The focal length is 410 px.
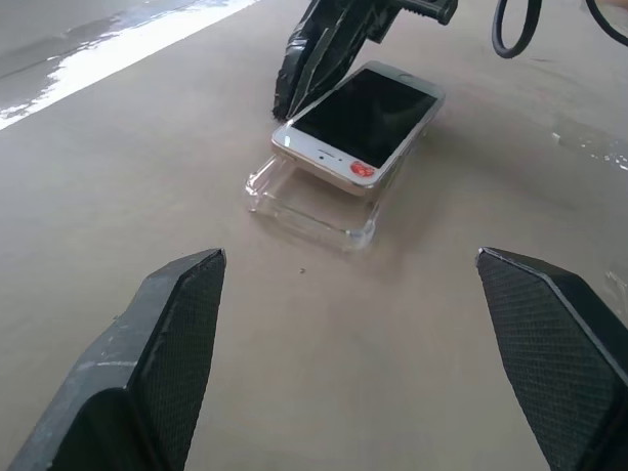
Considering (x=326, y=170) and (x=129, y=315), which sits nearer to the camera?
(x=129, y=315)

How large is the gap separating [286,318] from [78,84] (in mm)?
182

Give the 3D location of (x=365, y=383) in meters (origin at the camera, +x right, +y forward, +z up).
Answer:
(0.016, 0.129, -0.047)

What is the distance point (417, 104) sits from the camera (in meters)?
0.223

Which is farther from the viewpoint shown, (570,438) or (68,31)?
(68,31)

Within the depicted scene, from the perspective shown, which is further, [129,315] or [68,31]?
[68,31]

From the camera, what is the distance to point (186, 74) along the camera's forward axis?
0.800 feet

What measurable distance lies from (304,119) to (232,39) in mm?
128

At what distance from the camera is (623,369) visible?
5.6cm

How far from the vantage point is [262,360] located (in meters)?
0.128

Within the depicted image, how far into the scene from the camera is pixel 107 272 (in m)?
0.143

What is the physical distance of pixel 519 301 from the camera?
82 millimetres

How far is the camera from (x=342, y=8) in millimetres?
202

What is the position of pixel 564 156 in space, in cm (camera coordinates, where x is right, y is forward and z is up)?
(15.2, 24.3, 4.8)

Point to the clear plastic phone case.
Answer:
(311, 202)

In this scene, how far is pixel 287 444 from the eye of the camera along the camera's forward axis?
0.358 feet

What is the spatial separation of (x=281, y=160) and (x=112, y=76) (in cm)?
11.6

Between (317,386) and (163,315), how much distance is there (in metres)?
0.073
